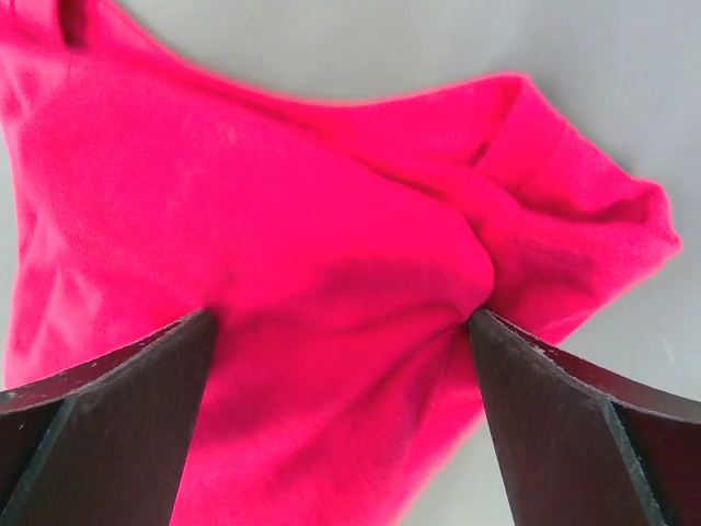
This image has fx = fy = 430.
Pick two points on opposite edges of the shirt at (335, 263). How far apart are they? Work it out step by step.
True size ≈ 23.7 cm
Opposite edges: (18, 263), (664, 263)
Apparent size = 664 − 18 = 646 px
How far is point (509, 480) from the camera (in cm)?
11.4
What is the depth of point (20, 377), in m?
0.180
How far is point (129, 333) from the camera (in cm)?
15.3
